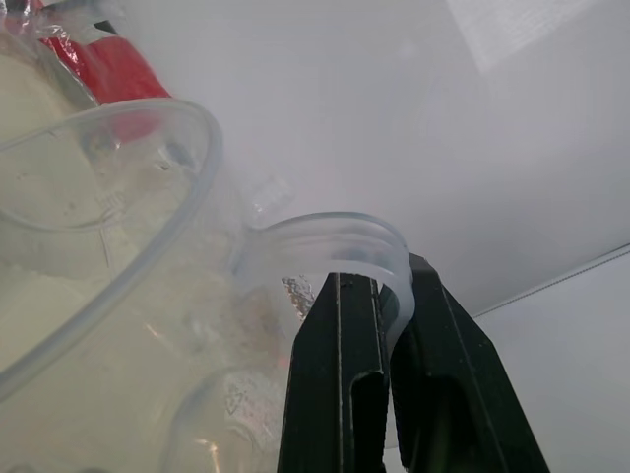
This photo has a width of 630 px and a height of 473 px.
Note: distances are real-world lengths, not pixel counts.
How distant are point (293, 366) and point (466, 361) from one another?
2.7cm

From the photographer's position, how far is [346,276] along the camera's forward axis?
75mm

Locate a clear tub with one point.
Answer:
(329,256)

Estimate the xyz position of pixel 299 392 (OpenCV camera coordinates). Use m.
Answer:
(-0.002, 0.024, 0.059)

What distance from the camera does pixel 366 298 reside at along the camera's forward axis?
7.0cm

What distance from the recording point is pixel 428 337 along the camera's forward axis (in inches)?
2.53

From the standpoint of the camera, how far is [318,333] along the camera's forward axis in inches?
2.61

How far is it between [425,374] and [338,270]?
0.080 ft

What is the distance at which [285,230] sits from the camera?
0.261 ft

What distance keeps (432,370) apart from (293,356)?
0.022m

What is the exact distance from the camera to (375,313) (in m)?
0.068

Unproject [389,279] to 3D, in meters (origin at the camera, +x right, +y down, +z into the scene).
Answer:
(0.014, 0.008, 0.071)

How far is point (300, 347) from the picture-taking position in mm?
65

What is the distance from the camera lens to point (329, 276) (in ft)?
0.251
